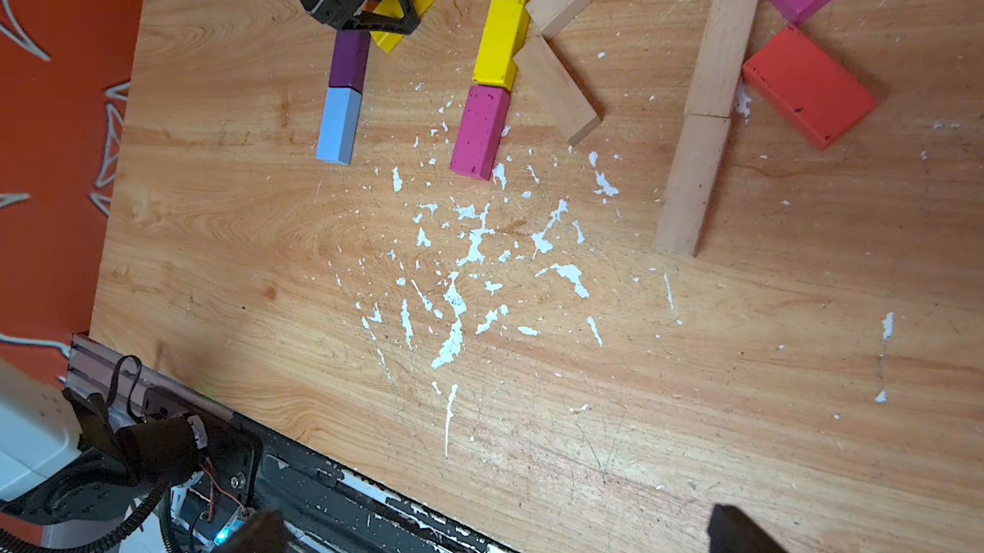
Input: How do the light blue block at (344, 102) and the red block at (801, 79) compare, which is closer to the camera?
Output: red block
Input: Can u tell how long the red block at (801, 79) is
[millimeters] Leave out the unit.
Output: 60
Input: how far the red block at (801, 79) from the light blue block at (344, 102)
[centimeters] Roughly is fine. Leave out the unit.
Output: 34
